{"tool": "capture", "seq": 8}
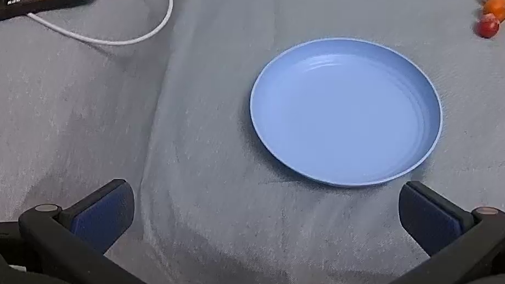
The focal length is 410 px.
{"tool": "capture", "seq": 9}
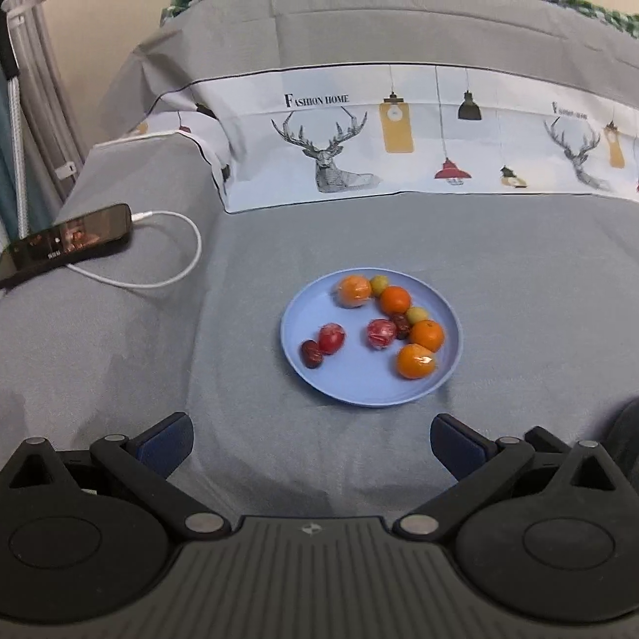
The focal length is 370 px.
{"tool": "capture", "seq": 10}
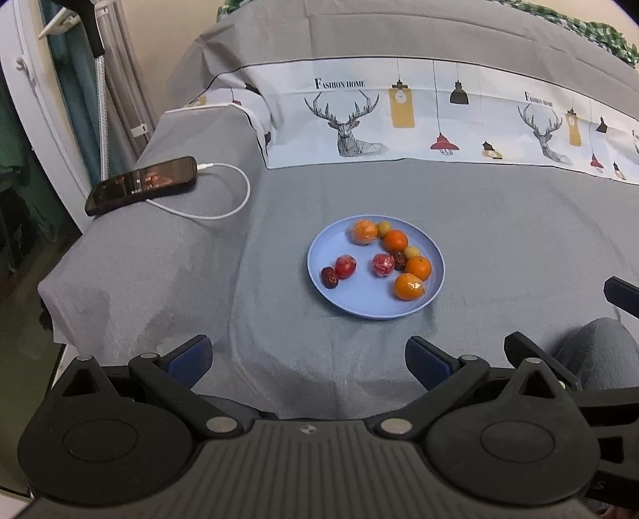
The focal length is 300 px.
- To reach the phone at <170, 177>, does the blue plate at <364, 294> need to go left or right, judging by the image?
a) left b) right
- a) left
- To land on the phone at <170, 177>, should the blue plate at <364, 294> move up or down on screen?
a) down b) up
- b) up
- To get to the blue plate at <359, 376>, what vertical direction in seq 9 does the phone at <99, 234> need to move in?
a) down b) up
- a) down
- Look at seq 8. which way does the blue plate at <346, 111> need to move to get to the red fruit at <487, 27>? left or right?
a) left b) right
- b) right
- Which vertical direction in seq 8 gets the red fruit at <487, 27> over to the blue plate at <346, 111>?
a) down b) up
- a) down
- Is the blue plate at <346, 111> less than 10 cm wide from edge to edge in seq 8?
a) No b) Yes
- a) No
